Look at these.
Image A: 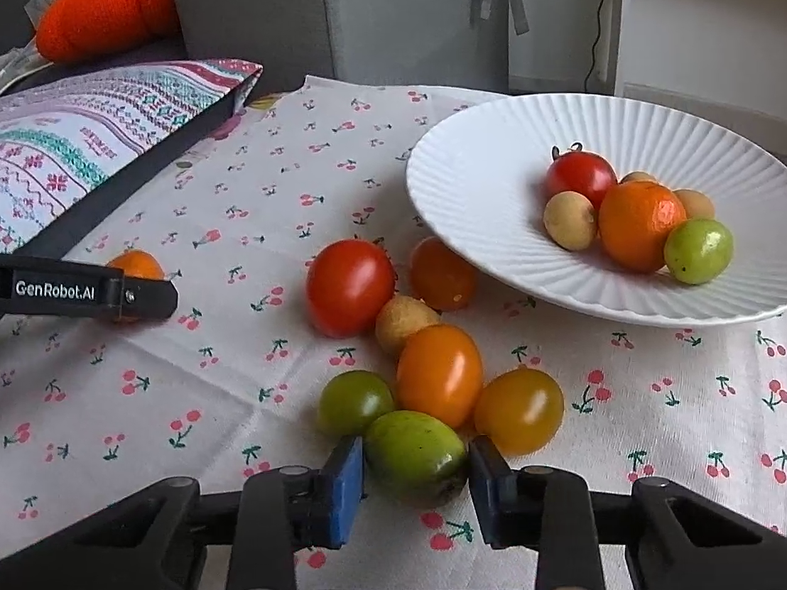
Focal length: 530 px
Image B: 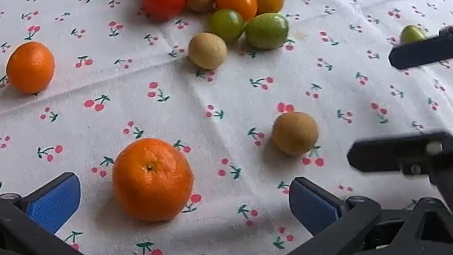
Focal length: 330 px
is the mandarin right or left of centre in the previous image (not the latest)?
right

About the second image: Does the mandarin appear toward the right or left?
left

